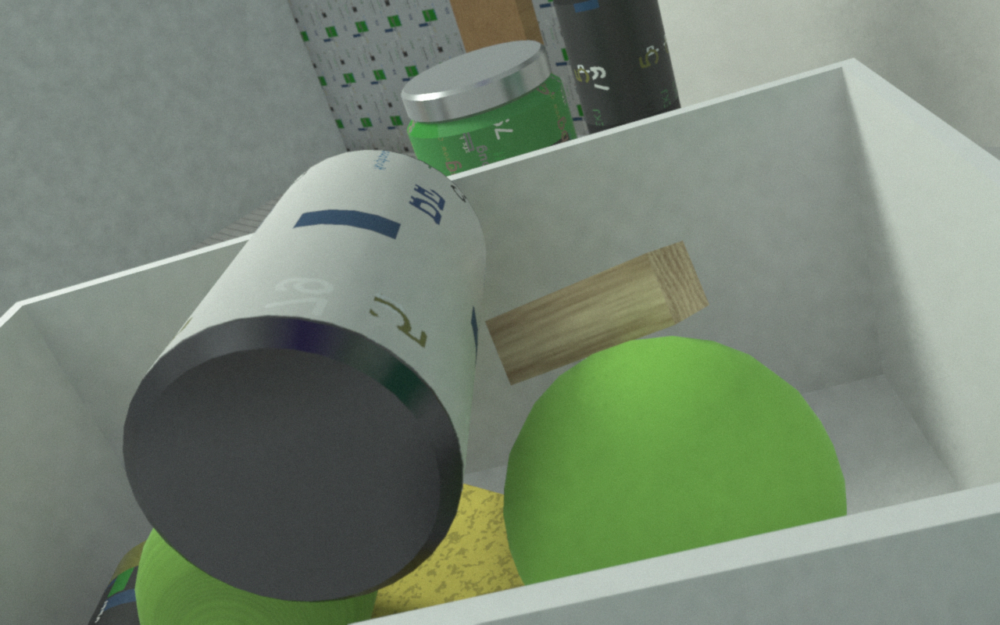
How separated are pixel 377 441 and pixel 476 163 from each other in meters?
0.29

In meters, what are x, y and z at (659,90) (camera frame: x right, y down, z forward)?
(0.096, -0.134, 0.555)

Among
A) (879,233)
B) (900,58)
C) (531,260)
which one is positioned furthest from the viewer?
(900,58)

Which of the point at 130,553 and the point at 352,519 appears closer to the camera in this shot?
the point at 352,519

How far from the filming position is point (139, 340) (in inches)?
13.21

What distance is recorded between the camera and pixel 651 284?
214 millimetres

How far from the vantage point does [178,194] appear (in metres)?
3.89

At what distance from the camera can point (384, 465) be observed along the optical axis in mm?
173

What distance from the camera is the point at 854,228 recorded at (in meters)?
0.31

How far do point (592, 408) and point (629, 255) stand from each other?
0.13m

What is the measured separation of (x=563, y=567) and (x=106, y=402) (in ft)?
0.74

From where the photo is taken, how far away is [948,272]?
0.784ft

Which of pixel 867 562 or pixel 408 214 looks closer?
pixel 867 562

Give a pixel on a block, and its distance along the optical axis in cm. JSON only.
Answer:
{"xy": [598, 313], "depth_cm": 22.2}

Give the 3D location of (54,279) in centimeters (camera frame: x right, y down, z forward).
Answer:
(-171.6, -12.8, 355.3)

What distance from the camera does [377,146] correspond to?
4321 mm

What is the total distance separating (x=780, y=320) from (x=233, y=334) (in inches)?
8.66

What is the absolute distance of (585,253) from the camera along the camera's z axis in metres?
0.32
